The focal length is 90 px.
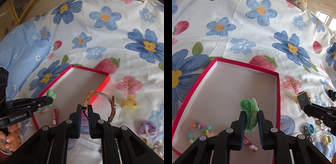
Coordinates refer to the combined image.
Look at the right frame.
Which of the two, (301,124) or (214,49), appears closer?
(301,124)

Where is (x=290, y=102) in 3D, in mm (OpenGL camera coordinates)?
(110, -60, -246)

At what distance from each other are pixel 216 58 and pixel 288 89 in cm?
26.1

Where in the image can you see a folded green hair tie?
[250,107]

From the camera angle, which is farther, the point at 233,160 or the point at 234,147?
the point at 233,160

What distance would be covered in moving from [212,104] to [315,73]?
1.720 feet

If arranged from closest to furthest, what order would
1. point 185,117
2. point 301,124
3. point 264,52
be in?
1. point 185,117
2. point 301,124
3. point 264,52

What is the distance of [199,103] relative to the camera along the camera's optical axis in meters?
0.18

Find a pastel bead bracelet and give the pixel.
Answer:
(198, 127)

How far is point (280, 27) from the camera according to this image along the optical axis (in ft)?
1.44

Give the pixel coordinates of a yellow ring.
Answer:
(328, 139)

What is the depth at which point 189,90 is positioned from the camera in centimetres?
18.6

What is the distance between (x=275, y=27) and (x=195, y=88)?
491 mm

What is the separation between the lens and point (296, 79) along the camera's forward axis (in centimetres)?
32.4

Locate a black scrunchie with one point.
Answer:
(331, 93)

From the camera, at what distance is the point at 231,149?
61 mm

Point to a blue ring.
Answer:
(310, 129)

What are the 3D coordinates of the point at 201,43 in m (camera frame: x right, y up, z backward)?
(-0.218, 0.170, -0.302)

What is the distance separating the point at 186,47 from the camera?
27.3cm

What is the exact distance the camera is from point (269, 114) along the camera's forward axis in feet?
0.67

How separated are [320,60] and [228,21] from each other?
71.8cm

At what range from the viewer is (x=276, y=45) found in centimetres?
45.4

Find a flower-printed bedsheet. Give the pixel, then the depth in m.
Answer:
(235, 39), 0.356 m
